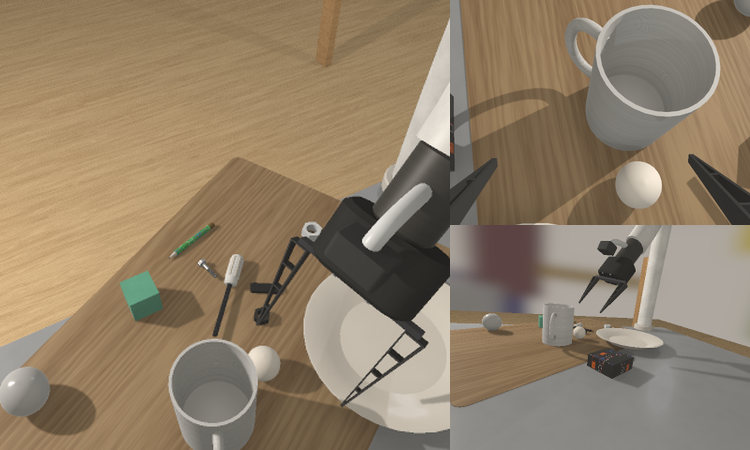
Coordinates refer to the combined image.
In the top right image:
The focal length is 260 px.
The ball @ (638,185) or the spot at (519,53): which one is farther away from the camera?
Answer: the spot at (519,53)
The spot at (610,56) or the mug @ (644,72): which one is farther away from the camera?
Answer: the mug @ (644,72)
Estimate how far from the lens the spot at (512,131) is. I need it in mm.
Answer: about 253 mm
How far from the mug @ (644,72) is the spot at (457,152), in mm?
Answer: about 194 mm
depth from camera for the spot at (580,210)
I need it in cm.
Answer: about 23.6 cm
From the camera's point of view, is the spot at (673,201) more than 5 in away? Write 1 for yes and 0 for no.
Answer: 1
